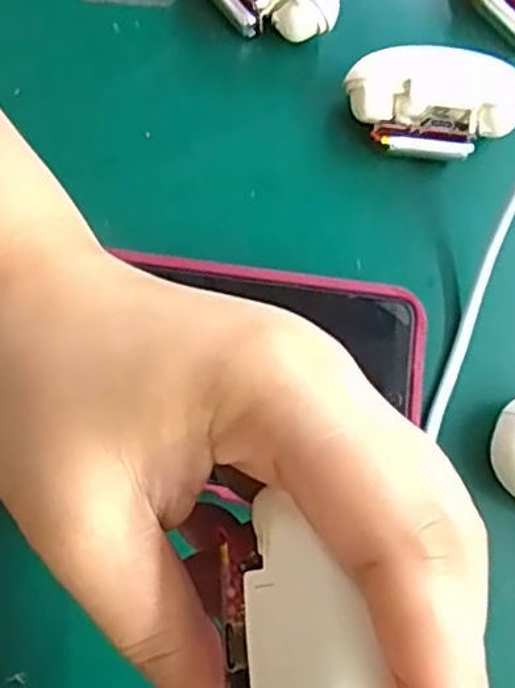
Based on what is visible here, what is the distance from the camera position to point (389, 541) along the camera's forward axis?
0.409 feet

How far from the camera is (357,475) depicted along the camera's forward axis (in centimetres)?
12.7

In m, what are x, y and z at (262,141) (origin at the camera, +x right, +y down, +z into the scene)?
(0.002, -0.080, 0.289)

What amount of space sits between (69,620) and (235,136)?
189mm

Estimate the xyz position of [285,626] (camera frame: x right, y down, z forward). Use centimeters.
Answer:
(0.4, 5.0, 13.8)

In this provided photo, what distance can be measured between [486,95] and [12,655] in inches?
10.21

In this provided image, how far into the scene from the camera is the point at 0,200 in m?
0.179

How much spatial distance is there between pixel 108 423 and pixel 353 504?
0.048m

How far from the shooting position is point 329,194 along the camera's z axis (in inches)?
11.37

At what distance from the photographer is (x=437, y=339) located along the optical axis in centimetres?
28.2

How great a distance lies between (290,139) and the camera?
0.290 metres

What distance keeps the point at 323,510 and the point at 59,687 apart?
0.558ft

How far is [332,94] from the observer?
294 mm

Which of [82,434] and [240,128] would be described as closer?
[82,434]

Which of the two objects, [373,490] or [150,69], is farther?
[150,69]

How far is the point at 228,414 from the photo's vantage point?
138 millimetres

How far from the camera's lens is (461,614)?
0.125 m

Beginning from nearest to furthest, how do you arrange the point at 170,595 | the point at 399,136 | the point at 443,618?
the point at 443,618
the point at 170,595
the point at 399,136

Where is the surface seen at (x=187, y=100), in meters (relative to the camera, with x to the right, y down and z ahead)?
(-0.028, -0.097, 0.287)

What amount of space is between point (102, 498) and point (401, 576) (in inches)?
2.21

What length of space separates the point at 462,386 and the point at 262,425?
0.161m

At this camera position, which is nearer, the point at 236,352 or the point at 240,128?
the point at 236,352

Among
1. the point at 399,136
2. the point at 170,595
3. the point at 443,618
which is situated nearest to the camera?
the point at 443,618
